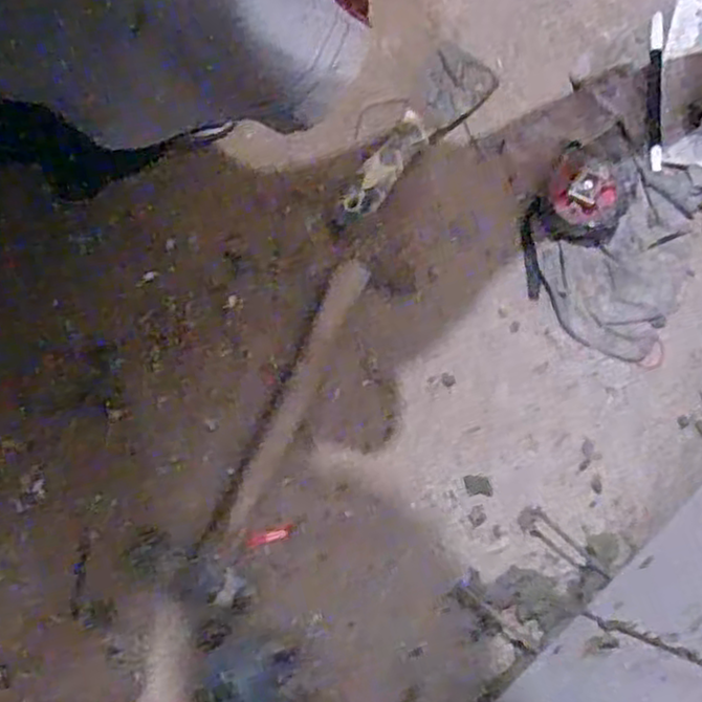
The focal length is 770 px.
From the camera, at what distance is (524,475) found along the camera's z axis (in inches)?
24.15

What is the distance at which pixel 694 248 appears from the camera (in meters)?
0.649

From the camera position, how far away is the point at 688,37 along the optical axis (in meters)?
0.676

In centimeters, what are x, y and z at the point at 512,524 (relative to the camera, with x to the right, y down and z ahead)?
(12.6, 13.5, 60.2)

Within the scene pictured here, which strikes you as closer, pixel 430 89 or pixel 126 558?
pixel 126 558

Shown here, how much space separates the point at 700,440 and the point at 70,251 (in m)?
0.535

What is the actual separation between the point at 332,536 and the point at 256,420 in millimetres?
110

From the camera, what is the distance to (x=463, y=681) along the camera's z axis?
566mm

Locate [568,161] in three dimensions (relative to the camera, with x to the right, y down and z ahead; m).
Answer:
(0.181, -0.158, 0.650)

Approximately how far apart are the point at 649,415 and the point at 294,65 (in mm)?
451

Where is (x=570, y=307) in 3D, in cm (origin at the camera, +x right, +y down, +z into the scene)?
(18.0, -3.6, 63.7)

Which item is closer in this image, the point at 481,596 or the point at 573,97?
the point at 481,596

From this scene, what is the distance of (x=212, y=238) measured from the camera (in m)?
0.646

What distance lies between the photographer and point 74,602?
59.4cm

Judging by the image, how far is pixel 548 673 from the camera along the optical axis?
0.513 m

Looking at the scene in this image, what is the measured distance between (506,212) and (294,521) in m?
0.309

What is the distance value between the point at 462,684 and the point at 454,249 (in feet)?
1.113

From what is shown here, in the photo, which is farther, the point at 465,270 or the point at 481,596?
the point at 465,270

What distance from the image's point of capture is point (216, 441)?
61.6cm

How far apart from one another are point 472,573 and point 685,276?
0.303m

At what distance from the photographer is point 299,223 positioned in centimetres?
64.6
